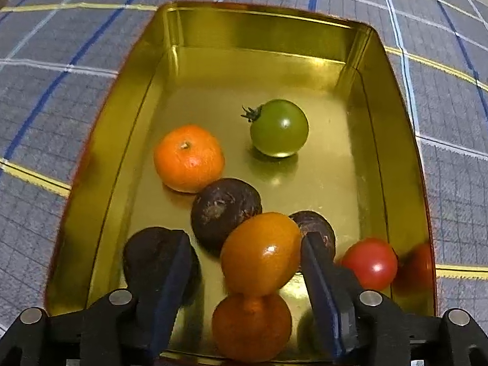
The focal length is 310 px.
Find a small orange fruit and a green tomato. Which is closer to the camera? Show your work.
Small orange fruit: at (260, 256), depth ≈ 12.1 cm
Green tomato: at (280, 127), depth ≈ 18.1 cm
Comparison: 12.1 < 18.1
Closer to the camera: small orange fruit
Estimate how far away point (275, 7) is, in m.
0.222
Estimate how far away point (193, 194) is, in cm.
18.7
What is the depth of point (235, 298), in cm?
13.1
